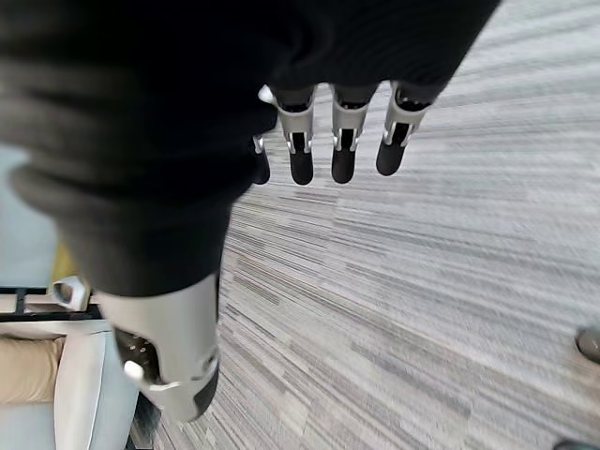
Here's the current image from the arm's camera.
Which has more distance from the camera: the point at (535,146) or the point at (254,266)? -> the point at (254,266)
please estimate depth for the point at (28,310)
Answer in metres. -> 0.857 m
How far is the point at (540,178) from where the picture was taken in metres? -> 0.521 m
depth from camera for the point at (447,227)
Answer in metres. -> 0.614 m
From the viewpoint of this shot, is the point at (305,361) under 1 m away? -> yes
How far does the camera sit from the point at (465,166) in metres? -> 0.610 m
